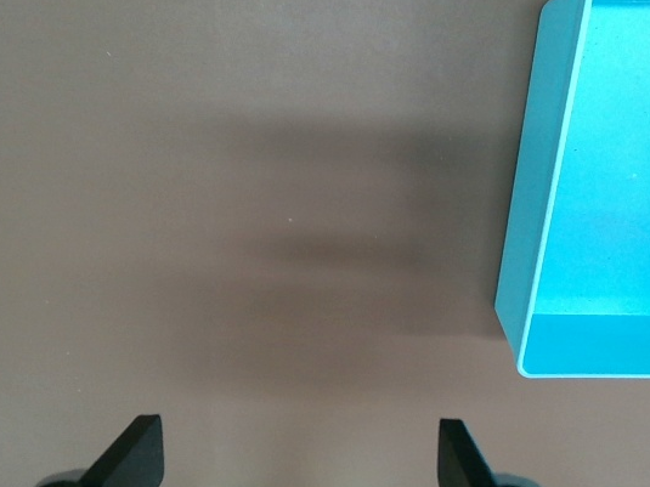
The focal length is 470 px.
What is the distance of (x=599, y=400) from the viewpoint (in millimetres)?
533

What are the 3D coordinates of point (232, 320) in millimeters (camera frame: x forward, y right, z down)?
(508, -100, 83)

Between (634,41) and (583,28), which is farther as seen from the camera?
(634,41)

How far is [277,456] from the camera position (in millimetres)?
573

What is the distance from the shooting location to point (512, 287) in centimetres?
43.5

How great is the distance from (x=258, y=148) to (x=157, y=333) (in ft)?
0.770

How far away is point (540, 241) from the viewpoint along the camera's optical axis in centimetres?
37.0

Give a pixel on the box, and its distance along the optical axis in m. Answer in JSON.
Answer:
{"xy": [540, 209], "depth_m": 0.373}

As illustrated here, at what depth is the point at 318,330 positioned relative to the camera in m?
0.510

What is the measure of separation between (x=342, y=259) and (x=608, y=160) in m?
0.271

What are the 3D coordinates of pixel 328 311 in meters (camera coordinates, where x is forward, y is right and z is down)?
(0.501, 0.004, 0.073)

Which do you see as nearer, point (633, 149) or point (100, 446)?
point (633, 149)

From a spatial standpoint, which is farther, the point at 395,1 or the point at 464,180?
the point at 464,180

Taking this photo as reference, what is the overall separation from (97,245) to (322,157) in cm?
24.7

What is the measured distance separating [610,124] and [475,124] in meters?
0.124

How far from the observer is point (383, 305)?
0.497 m

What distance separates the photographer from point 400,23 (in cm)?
40.5

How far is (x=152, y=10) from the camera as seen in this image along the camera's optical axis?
0.407 meters
